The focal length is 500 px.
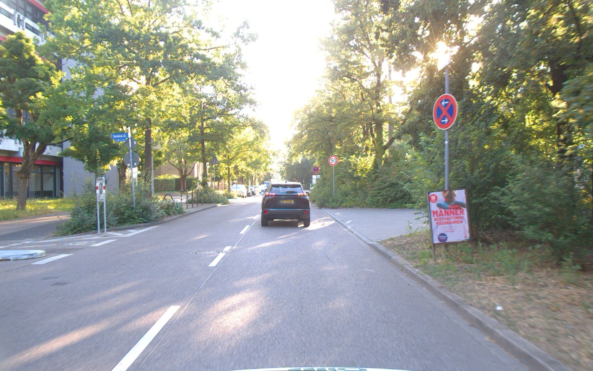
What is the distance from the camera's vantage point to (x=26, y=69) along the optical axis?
24.1 metres

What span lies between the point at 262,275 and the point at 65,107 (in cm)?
1538

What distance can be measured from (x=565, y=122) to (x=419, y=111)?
22.9 ft

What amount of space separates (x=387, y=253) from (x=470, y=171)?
8.07ft

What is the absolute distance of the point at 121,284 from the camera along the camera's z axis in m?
7.96

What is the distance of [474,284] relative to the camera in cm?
686

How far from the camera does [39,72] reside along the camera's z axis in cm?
2439

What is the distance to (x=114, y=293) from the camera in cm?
735

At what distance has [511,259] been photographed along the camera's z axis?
751 cm

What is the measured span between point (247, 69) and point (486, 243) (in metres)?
15.3

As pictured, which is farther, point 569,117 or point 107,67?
point 107,67

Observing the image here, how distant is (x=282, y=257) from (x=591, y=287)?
5.90 metres

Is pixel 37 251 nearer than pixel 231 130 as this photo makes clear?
Yes

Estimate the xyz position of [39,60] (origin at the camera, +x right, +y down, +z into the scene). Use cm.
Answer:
(-1083, -481, 2067)

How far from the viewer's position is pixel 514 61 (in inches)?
332

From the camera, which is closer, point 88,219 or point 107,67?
point 88,219

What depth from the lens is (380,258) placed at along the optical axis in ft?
34.6

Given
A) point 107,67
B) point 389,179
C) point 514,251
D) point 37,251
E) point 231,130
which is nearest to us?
point 514,251

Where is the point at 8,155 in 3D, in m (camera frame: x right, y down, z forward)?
(-21.98, -1.93, 37.42)

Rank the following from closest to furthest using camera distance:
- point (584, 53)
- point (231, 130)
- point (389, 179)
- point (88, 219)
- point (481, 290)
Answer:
point (481, 290)
point (584, 53)
point (88, 219)
point (389, 179)
point (231, 130)

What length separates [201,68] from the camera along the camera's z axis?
820 inches

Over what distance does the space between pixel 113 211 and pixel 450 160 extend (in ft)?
41.9

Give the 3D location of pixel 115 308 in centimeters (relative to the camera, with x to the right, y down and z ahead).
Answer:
(-245, 158, 656)
